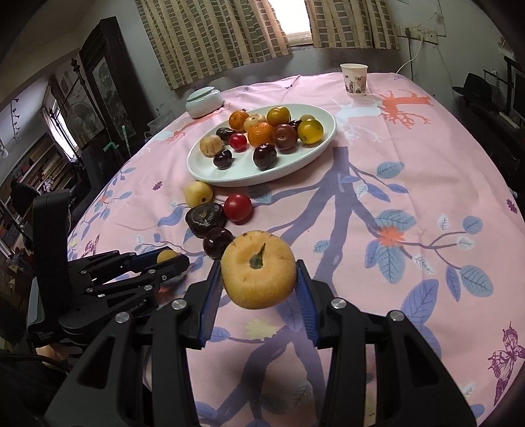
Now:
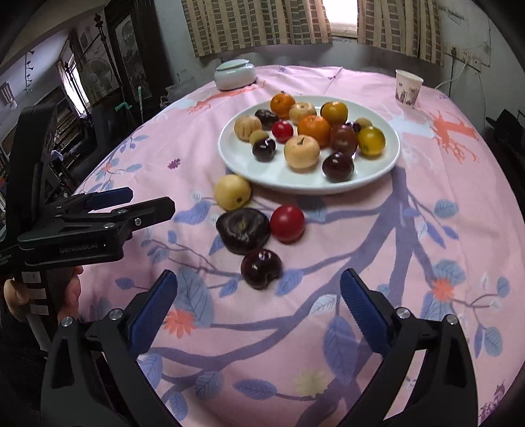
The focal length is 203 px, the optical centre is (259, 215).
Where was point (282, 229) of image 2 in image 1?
[232, 212]
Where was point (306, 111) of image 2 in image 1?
[256, 120]
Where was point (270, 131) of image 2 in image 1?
[228, 144]
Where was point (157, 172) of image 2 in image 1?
[144, 194]
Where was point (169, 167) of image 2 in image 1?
[153, 189]
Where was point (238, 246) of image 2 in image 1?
[201, 230]
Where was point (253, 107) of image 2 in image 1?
[215, 127]
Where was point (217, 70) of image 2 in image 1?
[187, 101]
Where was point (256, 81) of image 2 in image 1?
[223, 104]
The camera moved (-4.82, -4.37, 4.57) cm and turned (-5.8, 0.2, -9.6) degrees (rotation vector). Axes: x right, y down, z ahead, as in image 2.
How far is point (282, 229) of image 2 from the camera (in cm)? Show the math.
Match in image 1: (232, 212)
Lens distortion: small
With the camera's turn undone = (232, 212) rotated by (5.8, -0.2, 9.6) degrees = (234, 187)
Shift in x = 234 - 282 = -48 px
Pixels from centre = 234 - 259 = -25 px
Depth = (focal length * move right - pixels from centre * move ahead) / shift = (203 * (-4.82) - (-25) * 4.57) / (-48) = (-978.46 - (-114.25)) / (-48) = -864.21 / (-48) = 18.0 cm
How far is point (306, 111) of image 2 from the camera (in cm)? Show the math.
Match in image 1: (256, 120)
Lens distortion: too large to triangulate
Depth by eye ≈ 28.3 cm
